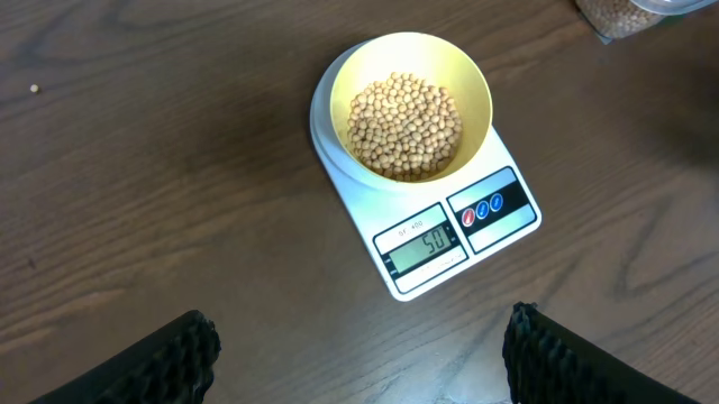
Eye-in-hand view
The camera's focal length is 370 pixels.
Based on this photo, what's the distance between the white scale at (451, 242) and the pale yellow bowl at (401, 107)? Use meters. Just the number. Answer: 0.12
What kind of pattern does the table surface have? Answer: The table has a dark brown wood grain pattern with streaks running across it.
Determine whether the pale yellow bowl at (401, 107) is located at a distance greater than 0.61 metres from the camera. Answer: no
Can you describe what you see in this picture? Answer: A pale yellow bowl of small round beige beans sits on a white digital kitchen scale on a brown wooden table, with part of a clear container of similar beans at the top right and two black gripper fingers at the bottom.
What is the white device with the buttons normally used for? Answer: Weighing food or ingredients
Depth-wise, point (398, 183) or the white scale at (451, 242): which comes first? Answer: point (398, 183)
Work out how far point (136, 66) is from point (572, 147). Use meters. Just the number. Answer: 0.43
